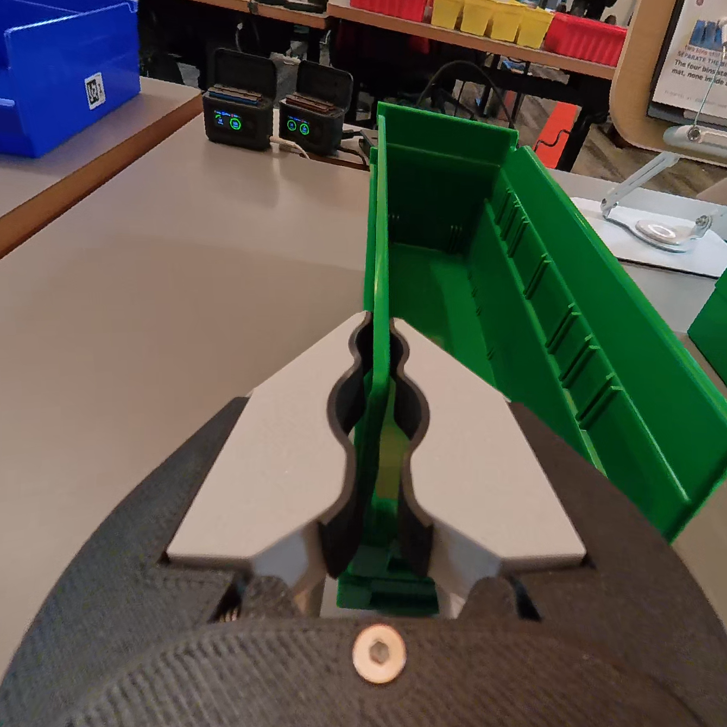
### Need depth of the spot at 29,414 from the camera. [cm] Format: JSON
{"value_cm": 24.4}

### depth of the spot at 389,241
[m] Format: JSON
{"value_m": 0.365}

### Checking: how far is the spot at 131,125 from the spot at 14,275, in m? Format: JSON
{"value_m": 0.302}

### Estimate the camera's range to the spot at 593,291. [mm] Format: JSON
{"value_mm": 188}

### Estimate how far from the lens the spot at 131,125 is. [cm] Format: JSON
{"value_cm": 52.7}

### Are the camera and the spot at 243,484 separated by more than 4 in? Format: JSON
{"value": false}

